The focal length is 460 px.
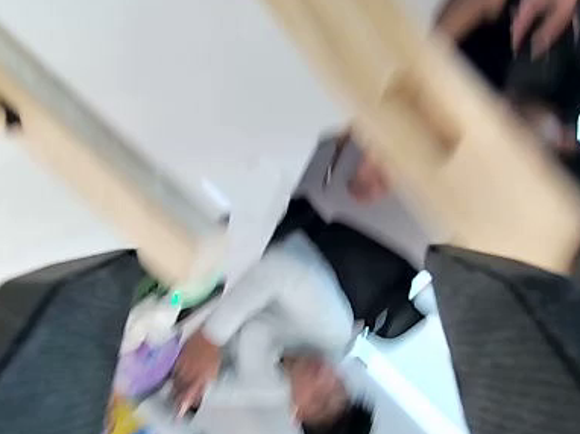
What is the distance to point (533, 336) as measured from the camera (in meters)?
0.064

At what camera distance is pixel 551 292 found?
0.068 metres

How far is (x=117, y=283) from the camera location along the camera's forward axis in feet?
0.295

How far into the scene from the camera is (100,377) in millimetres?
77

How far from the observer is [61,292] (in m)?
0.067

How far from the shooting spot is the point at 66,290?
0.069 metres
